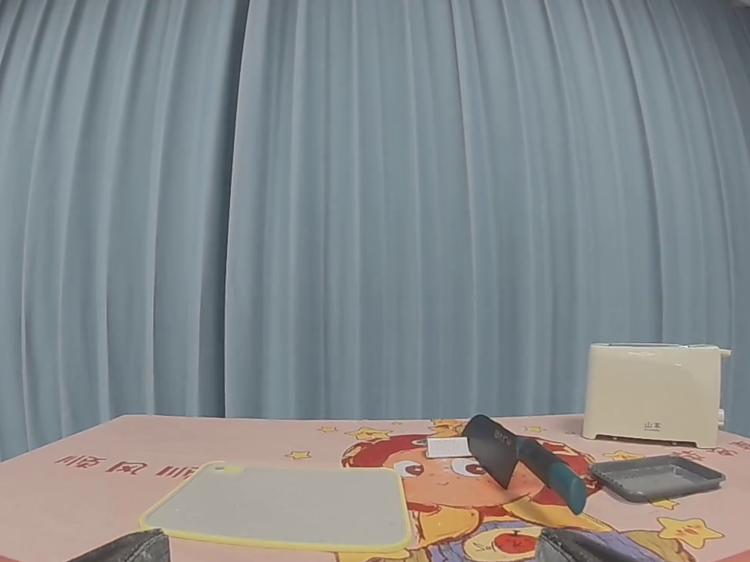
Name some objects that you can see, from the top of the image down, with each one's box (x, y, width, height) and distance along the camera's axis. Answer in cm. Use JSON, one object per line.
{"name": "cream toaster", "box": [582, 343, 147, 104], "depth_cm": 53.1}
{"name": "dark grey tray", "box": [591, 455, 134, 47], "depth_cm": 39.0}
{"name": "grey cutting board", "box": [141, 462, 271, 89], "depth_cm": 38.8}

